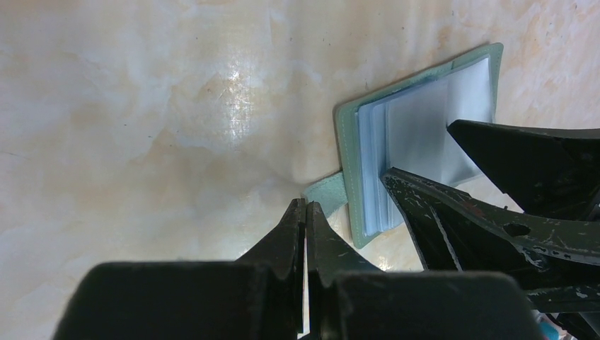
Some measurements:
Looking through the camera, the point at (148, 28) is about 109 mm away.
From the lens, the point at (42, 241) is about 112 mm away.
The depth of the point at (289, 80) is 148 mm.
